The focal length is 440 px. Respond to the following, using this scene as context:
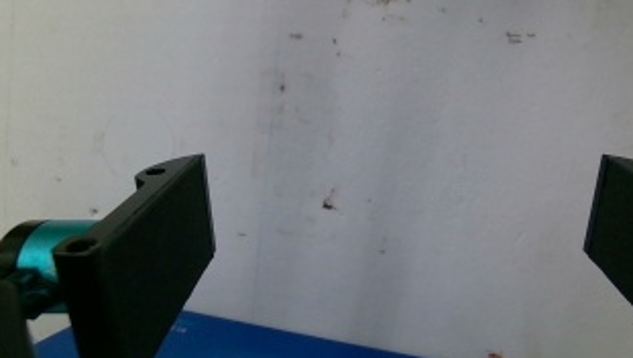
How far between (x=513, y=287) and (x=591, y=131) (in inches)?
3.93

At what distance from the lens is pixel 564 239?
0.790 ft

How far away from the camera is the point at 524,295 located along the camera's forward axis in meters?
0.249

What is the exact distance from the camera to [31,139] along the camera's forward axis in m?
0.309

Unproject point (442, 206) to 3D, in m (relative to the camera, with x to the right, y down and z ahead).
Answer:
(0.075, 0.016, 0.254)

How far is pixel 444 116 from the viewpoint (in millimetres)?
249

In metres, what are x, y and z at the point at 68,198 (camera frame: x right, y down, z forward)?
(-0.162, 0.012, 0.308)

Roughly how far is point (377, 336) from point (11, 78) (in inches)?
11.43

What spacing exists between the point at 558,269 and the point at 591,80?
0.109 meters

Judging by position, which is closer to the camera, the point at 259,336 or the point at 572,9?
the point at 572,9

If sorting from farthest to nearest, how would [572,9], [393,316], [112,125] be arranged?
[112,125] > [393,316] > [572,9]

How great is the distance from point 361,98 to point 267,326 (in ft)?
0.506

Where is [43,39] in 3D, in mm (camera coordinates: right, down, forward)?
(-175, -90, 300)

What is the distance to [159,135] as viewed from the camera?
289 millimetres

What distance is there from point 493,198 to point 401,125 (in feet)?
0.223

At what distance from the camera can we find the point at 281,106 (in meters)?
0.270

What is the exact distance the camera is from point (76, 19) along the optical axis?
294 mm

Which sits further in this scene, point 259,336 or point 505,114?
point 259,336

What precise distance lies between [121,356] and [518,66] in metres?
0.236

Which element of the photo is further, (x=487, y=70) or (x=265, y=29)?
(x=265, y=29)

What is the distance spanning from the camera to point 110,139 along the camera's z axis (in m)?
0.297

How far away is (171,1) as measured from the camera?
27.8 centimetres

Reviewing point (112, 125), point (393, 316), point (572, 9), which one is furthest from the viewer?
point (112, 125)
